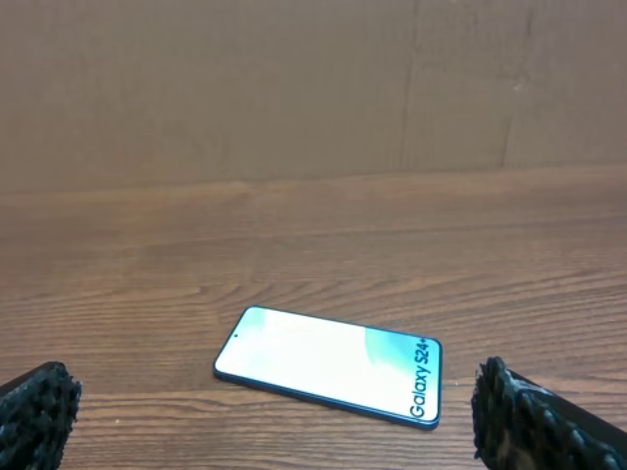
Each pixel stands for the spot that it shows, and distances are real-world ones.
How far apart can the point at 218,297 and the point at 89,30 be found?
38.5 cm

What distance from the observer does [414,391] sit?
0.285 metres

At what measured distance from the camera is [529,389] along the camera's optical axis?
0.275ft

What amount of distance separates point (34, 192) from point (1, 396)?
64.7 cm

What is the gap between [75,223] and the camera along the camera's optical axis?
51.2 centimetres

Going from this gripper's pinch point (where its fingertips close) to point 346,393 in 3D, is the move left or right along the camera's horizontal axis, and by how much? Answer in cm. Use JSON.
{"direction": "right", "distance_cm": 3.0}

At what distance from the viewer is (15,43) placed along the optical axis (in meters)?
0.503

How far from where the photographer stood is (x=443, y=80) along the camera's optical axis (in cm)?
57.0

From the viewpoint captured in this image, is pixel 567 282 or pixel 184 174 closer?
pixel 567 282

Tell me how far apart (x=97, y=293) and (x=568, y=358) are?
40.0cm

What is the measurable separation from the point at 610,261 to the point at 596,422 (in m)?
0.425

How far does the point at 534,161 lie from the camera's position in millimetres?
635

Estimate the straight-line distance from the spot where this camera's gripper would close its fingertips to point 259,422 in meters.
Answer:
0.201

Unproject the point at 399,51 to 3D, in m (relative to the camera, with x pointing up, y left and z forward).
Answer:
(0.234, -0.108, 0.549)

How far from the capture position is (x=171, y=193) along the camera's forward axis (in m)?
0.581

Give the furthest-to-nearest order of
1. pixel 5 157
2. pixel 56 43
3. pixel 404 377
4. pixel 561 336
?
1. pixel 5 157
2. pixel 56 43
3. pixel 561 336
4. pixel 404 377

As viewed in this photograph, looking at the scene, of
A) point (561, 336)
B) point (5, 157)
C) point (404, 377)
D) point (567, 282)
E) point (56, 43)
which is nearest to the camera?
point (404, 377)

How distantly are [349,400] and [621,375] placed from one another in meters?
0.191

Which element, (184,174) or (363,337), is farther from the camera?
(184,174)

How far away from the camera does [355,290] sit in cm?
39.1

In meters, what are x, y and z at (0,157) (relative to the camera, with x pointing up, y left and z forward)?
(0.111, 0.448, 0.570)

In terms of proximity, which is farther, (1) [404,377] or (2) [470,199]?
(2) [470,199]

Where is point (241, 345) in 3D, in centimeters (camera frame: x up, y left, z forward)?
(-8.4, 5.6, 32.0)

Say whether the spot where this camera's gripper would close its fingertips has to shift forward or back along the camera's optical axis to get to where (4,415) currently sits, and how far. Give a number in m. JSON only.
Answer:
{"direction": "back", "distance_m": 0.026}

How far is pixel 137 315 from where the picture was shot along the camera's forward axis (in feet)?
1.195

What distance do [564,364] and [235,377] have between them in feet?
0.771

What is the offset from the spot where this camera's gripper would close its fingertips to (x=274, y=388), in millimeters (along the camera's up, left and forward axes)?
(-72, 19, 195)
